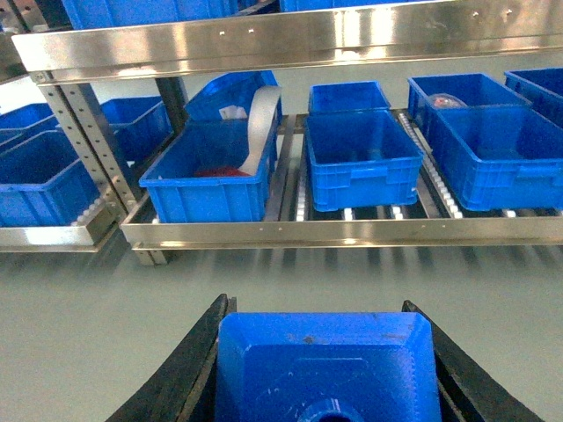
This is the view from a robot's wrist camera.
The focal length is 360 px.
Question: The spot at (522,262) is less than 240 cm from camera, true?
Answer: yep

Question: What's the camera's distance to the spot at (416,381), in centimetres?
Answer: The depth is 7.2 cm.

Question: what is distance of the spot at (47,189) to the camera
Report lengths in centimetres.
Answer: Close to 107.3 cm.

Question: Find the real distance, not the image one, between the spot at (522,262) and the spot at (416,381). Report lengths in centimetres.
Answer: Somewhere around 151.0 cm.

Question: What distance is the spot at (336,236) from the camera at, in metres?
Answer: Somewhere near 1.061 m.

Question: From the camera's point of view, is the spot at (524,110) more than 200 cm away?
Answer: nope

